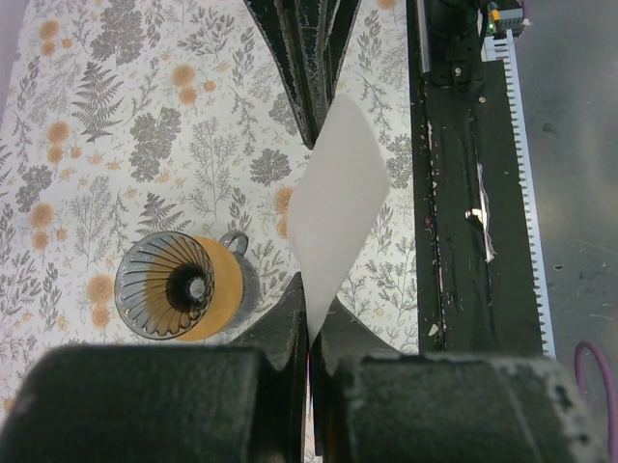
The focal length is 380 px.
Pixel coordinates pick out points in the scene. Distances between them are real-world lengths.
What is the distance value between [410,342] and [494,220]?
19.3 centimetres

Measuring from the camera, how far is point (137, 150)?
0.607m

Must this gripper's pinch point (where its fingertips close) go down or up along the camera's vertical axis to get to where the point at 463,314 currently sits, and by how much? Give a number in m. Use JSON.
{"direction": "down", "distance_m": 0.084}

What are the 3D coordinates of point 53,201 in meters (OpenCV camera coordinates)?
(-0.429, -0.052, 0.615)

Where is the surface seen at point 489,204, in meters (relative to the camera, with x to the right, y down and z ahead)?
(0.230, -0.036, 0.497)

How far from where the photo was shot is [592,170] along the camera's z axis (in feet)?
1.590

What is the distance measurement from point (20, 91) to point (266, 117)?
470 millimetres

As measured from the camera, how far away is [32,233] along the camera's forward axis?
60.8cm

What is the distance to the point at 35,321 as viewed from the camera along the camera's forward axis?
1.890 ft

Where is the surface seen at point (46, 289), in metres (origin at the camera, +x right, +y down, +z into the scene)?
(-0.418, 0.089, 0.584)

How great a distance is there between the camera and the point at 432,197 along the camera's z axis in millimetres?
517

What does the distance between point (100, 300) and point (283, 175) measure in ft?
1.093

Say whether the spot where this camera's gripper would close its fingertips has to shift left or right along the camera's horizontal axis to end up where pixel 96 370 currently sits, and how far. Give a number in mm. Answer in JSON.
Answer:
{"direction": "left", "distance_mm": 17}

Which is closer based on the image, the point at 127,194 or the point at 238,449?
the point at 238,449

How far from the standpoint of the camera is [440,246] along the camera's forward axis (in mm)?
498

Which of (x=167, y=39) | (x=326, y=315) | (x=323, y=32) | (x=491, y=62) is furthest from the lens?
(x=167, y=39)

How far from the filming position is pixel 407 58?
1.846ft

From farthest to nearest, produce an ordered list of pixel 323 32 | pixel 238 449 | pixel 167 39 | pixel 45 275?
1. pixel 167 39
2. pixel 45 275
3. pixel 323 32
4. pixel 238 449

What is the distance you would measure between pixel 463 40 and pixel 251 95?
12.70 inches

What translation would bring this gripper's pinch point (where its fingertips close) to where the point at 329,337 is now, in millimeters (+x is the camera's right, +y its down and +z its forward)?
(5, 4, -64)

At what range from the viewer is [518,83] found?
524mm

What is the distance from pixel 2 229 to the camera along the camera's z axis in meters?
0.620

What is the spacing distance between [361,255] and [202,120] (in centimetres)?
33.1

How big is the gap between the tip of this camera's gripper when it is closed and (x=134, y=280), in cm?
32.0

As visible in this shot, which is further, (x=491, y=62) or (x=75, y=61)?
(x=75, y=61)

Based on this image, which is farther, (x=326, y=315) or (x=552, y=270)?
(x=552, y=270)

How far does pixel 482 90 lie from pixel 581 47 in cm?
14.6
